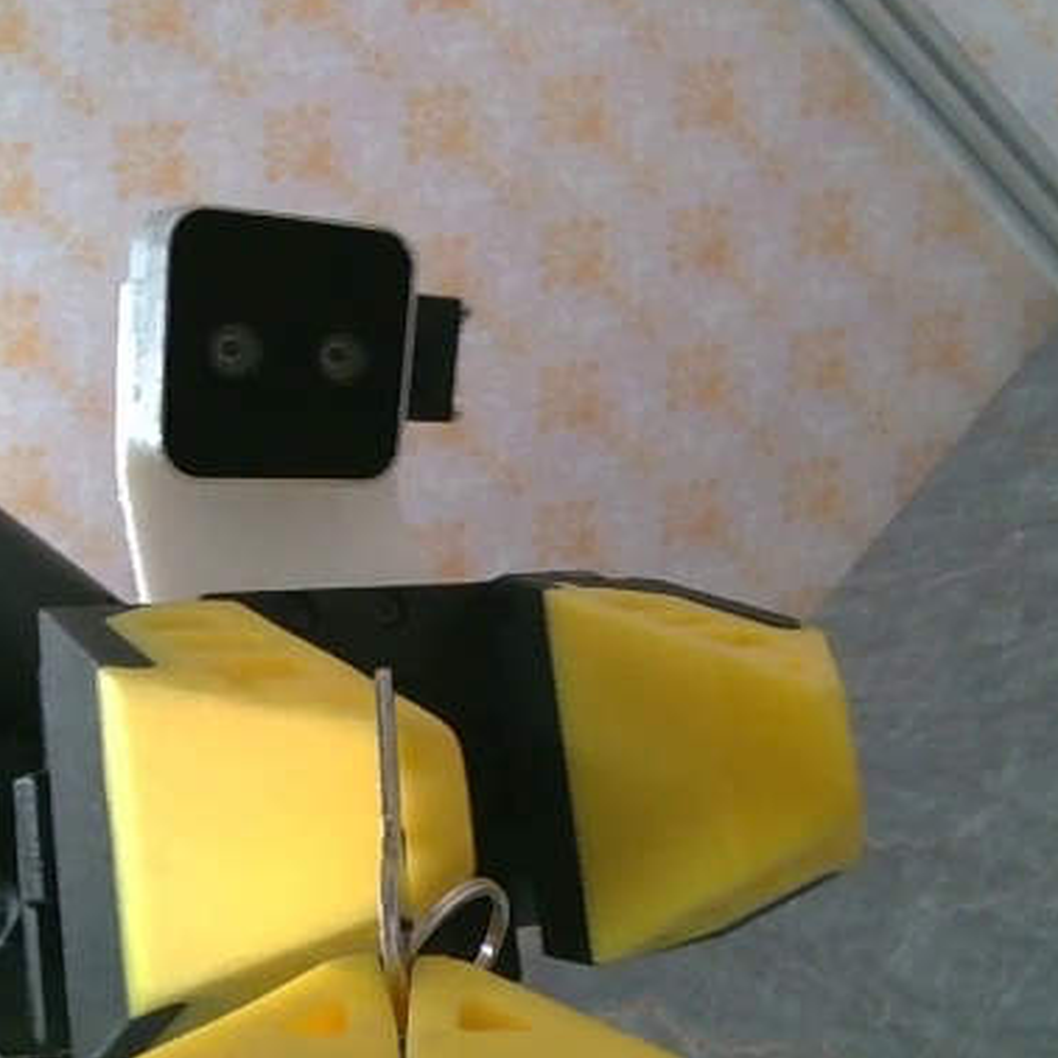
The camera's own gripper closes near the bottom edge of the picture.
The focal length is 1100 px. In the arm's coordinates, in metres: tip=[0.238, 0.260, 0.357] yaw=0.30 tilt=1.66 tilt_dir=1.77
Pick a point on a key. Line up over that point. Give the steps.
Key: at (384, 796)
Spot straight below the gripper: below the image
Gap right in the image ~ 0.012 m
Gap up in the image ~ 0.007 m
Image right, in the arm's axes = (cos(yaw), sin(yaw)) = (cos(0.30), sin(0.30)) = (0.955, 0.296)
Image up, in the arm's axes = (-sin(yaw), cos(yaw)) = (-0.296, 0.955)
Move = gap right * image right + gap up * image up = 0.012 * (0.955, 0.296) + 0.007 * (-0.296, 0.955) = (0.009, 0.010) m
New position = tip + move = (0.238, 0.260) + (0.009, 0.010) = (0.247, 0.270) m
Distance to move = sqrt(0.009**2 + 0.010**2) = 0.013 m
Lined up already (within 0.02 m)? 0.013 < 0.02, so yes
